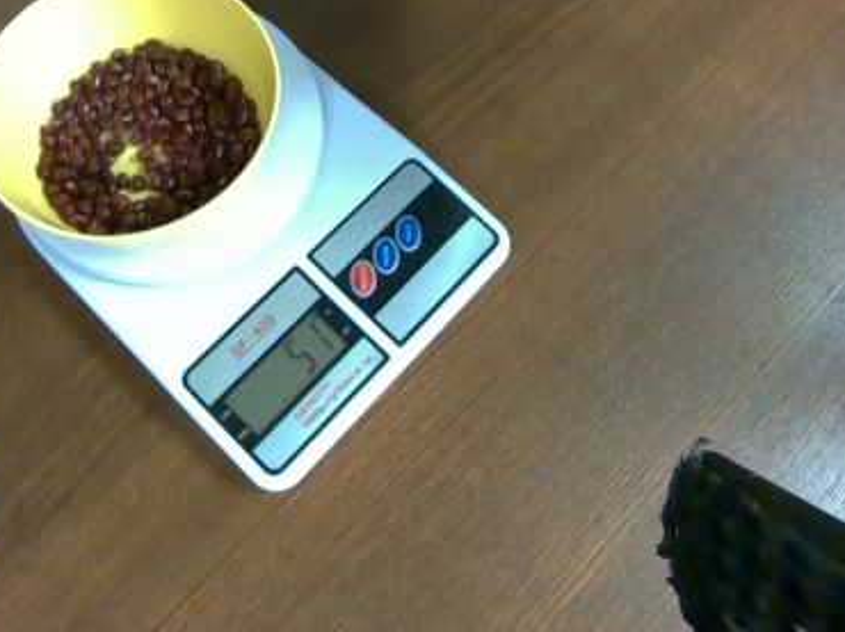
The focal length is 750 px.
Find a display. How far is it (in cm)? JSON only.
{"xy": [295, 361], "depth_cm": 30.6}
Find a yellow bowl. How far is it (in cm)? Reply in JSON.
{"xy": [129, 5], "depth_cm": 31.6}
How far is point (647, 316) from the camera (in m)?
0.330
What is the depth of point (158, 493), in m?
0.304
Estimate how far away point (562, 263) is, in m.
0.341
